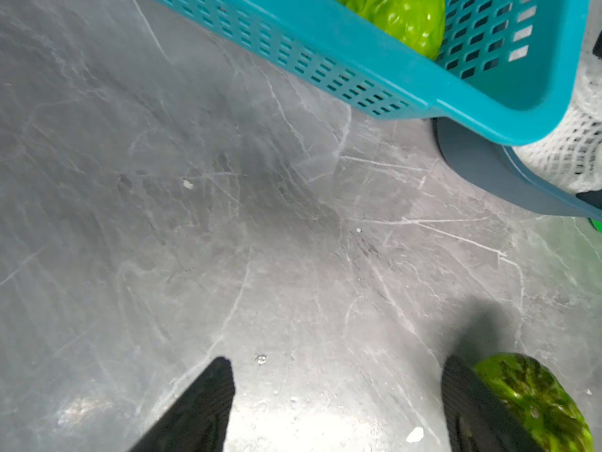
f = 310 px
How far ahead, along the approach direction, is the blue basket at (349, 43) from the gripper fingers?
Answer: 0.045 meters.
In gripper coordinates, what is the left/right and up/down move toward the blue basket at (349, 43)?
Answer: Right 0.002 meters and up 0.085 meters.
